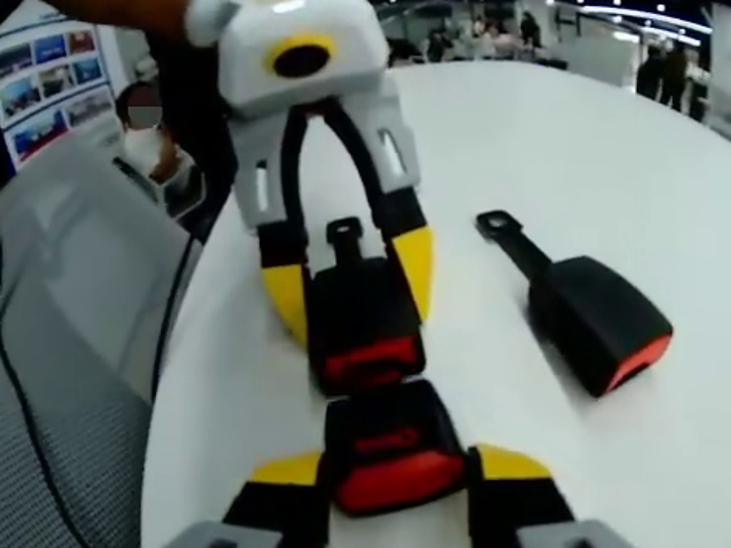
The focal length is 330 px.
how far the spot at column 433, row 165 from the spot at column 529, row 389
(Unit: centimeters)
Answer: 25.6 centimeters.
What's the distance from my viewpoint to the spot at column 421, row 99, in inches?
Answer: 23.8 inches.
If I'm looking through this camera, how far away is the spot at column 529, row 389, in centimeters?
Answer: 12.8 centimeters.
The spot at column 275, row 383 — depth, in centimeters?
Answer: 16.0 centimeters.
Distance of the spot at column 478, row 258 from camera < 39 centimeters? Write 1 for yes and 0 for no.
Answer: 1
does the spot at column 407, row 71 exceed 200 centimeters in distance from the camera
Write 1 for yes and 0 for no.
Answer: 0
